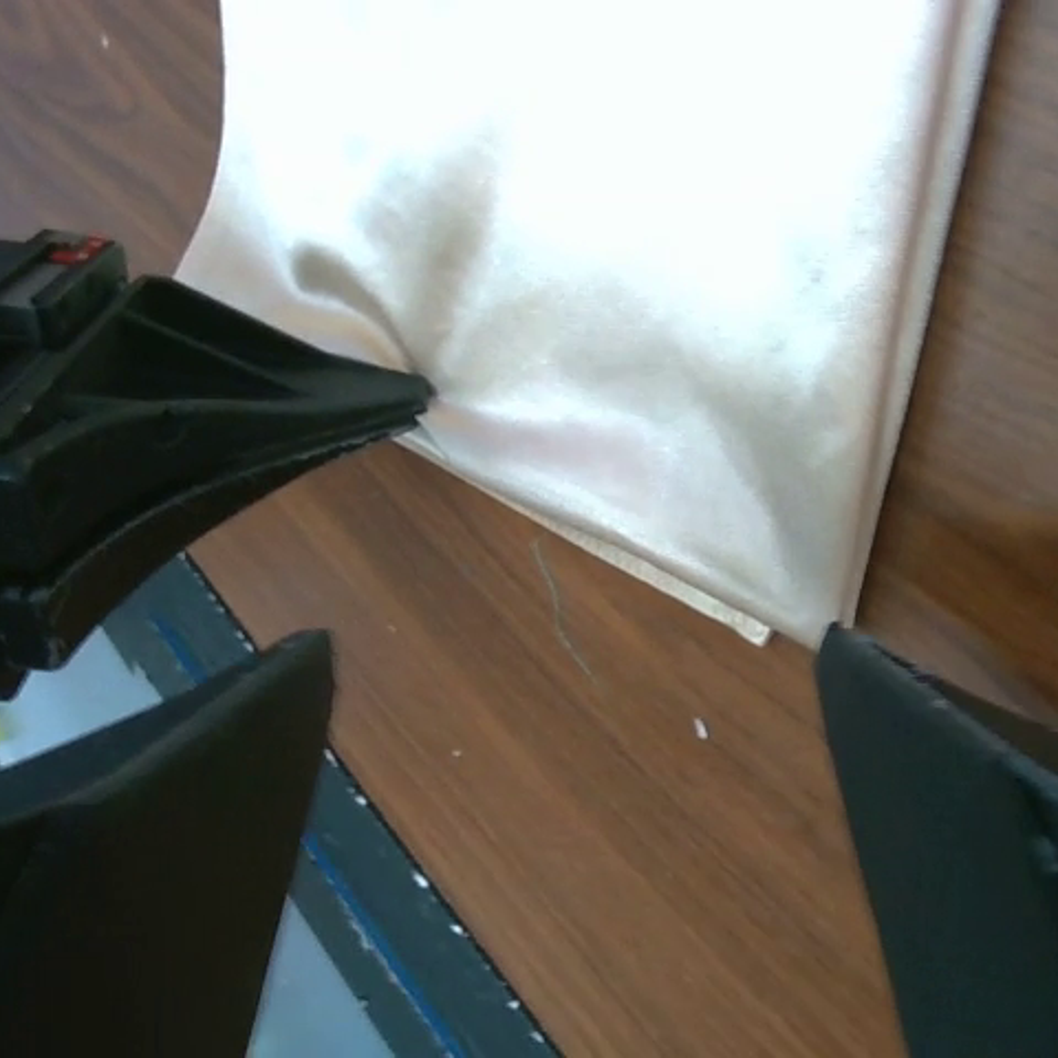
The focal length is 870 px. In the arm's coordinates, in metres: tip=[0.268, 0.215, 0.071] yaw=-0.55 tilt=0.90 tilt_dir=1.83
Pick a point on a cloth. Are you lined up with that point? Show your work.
Cloth: pixel (644, 225)
Spot straight below the gripper: (756, 565)
Gap right in the image ≈ -0.031 m
Gap up in the image ≈ 0.071 m
Image right, in the arm's axes = (cos(yaw), sin(yaw)) = (cos(-0.55), sin(-0.55)) = (0.853, -0.523)
Image up, in the arm's axes = (-sin(yaw), cos(yaw)) = (0.523, 0.853)
Move = gap right × image right + gap up × image up = -0.031 × (0.853, -0.523) + 0.071 × (0.523, 0.853) = (0.011, 0.077) m
Target = tip + move = (0.268, 0.215) + (0.011, 0.077) = (0.279, 0.292) m
Distance to move = √(0.011² + 0.077²) = 0.078 m
Lined up (within 0.02 m)? 0.078 ≥ 0.02, so no
